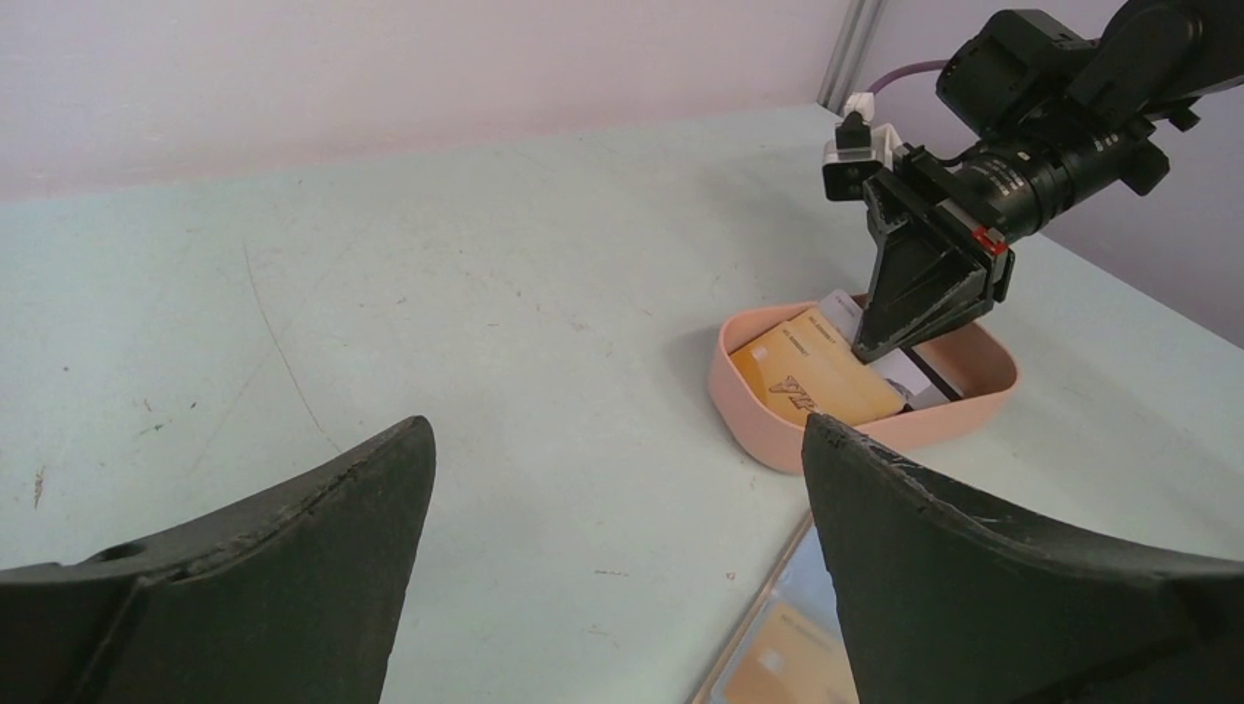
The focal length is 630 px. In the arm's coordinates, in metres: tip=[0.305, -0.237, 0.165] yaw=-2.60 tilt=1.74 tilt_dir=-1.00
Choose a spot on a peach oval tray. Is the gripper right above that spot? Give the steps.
Peach oval tray: at (966, 352)
Going straight down, the gripper lands at: (564, 693)
Offset right in the image ~ 0.249 m
Offset up in the image ~ 0.214 m
Image right, in the arm's axes = (cos(yaw), sin(yaw)) = (cos(-2.60), sin(-2.60)) = (-0.857, -0.516)
Image up, in the arm's axes = (-sin(yaw), cos(yaw)) = (0.516, -0.857)
Move = offset right * image right + offset up * image up = 0.249 * (-0.857, -0.516) + 0.214 * (0.516, -0.857) = (-0.103, -0.312) m
New position = tip + move = (0.305, -0.237) + (-0.103, -0.312) = (0.202, -0.549) m
Length of the move = sqrt((-0.103)**2 + (-0.312)**2) = 0.329 m
Lined up (within 0.02 m)? 0.329 >= 0.02, so no
